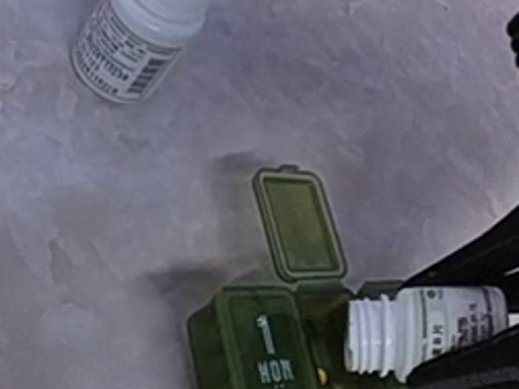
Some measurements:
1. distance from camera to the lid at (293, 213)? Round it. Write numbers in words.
Nine inches
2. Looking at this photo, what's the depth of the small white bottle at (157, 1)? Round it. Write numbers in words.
Nine inches
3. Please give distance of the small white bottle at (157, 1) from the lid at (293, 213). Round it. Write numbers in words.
Three inches
